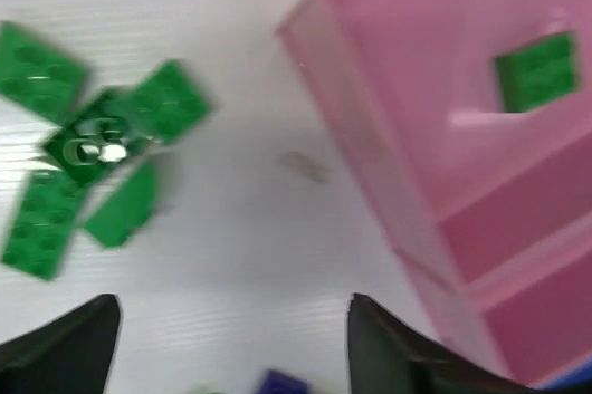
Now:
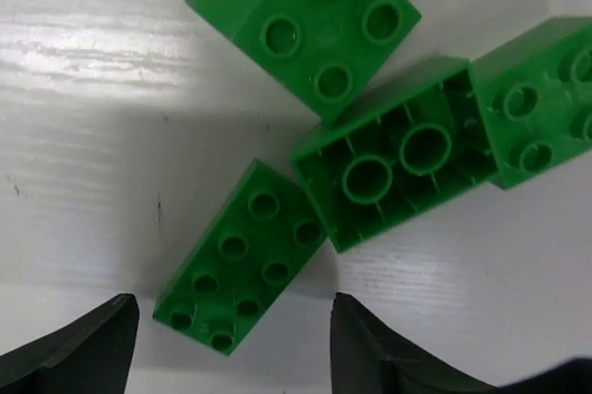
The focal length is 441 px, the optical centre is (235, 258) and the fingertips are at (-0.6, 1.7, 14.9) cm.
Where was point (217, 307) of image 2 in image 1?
[31, 245]
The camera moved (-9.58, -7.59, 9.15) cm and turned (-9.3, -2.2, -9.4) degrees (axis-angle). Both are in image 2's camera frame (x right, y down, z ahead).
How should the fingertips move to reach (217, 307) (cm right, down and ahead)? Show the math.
In image 1: (31, 245)
Lens distortion: small
Without the rotation = (31, 245) rotated by (9.3, 2.2, 9.4) degrees = (57, 141)
Parallax in y = 141 − 307 = -166 px
Pixels from centre = 141 − 258 = -117 px
Depth = (focal length × move down − pixels from centre × move ahead) ÷ parallax = (441 × (-7.59) − (-117) × 9.15) ÷ (-166) = (-3347.19 − (-1070.55)) ÷ (-166) = -2276.64 ÷ (-166) = 13.7 cm
Right of the camera = (x − centre x) × depth ÷ focal length = (217 − 235) × 13.7 ÷ 441 = -0.6 cm
Down from the camera = (y − centre y) × depth ÷ focal length = (307 − 258) × 13.7 ÷ 441 = 1.5 cm
Offset = (right, down, depth) − fingertips = (-0.6, 1.5, 13.7) − (-0.6, 1.7, 14.9) = (0.0, -0.2, -1.2) cm
Between the fingers? maybe
